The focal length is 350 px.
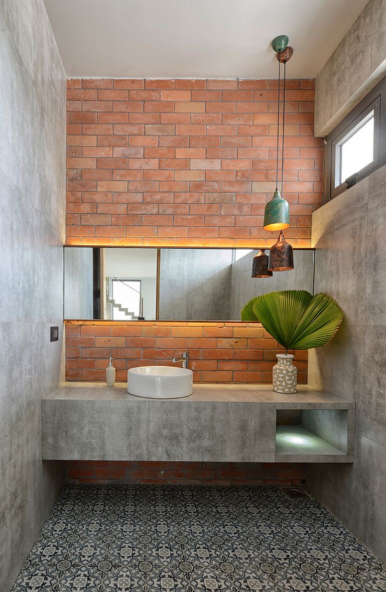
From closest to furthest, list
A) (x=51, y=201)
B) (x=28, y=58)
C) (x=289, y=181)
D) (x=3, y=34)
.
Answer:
(x=3, y=34), (x=28, y=58), (x=51, y=201), (x=289, y=181)

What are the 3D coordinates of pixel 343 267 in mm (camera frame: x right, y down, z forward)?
(1026, -191, 2402)

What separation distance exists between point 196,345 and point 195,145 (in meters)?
1.62

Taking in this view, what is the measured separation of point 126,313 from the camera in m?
2.82

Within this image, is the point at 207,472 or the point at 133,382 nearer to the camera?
the point at 133,382

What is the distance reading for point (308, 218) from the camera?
292 cm

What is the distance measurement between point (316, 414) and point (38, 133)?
8.80 feet

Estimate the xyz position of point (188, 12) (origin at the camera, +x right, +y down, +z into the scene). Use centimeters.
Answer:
(-3, -178, 222)

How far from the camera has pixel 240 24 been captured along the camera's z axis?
2.33 metres

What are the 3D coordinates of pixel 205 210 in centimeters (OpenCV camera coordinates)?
(10, -70, 288)

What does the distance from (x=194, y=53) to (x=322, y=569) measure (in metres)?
3.39

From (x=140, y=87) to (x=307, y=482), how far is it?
136 inches

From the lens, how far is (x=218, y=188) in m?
2.88

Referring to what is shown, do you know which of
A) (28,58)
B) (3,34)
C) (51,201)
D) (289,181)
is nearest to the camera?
(3,34)

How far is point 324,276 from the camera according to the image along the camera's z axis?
2688 millimetres

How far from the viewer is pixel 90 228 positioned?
113 inches

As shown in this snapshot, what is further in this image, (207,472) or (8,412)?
(207,472)

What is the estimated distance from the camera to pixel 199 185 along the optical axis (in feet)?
9.45

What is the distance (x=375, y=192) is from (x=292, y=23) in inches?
50.2

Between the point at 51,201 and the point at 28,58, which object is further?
the point at 51,201

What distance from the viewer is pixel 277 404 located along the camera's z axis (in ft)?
7.41

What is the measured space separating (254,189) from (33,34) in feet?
5.82

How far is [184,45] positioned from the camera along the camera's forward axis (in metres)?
2.51
